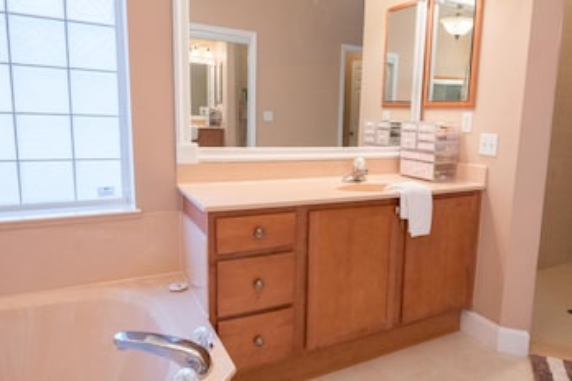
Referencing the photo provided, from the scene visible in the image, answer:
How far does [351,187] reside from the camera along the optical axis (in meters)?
2.04

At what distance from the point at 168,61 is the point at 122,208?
679 millimetres

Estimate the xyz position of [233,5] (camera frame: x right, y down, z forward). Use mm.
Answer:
(-232, -880, 1999)

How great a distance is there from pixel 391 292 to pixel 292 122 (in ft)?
3.28

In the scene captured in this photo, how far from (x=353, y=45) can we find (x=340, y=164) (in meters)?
0.69

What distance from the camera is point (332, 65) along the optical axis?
2.29 metres

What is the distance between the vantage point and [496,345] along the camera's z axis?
207 centimetres

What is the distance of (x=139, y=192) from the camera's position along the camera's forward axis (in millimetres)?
1943

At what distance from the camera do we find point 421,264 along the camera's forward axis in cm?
198

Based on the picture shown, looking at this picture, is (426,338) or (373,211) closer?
(373,211)

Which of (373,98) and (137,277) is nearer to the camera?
(137,277)

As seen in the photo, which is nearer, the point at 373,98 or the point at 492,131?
the point at 492,131

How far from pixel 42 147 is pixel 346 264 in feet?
4.59

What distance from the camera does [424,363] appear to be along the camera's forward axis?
2006mm

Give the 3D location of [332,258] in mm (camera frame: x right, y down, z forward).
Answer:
(211, 285, 1766)

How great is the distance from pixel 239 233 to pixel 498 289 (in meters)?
1.40

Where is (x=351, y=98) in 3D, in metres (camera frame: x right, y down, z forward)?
(0.40, -0.54, 2.35)

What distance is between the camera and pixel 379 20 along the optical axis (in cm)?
234

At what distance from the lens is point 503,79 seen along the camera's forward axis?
1917 mm

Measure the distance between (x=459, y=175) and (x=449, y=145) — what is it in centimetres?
19

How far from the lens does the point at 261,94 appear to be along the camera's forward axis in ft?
7.01
